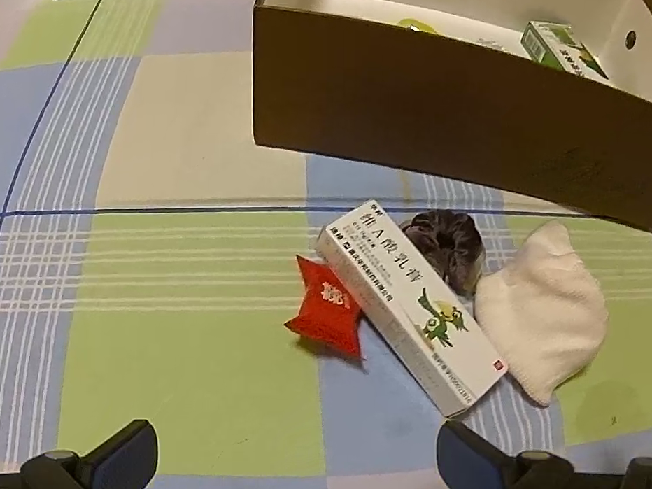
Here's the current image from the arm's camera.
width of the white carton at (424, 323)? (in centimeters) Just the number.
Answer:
4.5
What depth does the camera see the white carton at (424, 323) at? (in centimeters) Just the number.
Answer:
27.2
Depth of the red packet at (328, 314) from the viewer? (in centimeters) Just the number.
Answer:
28.2
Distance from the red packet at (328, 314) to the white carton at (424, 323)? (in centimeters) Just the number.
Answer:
5.2
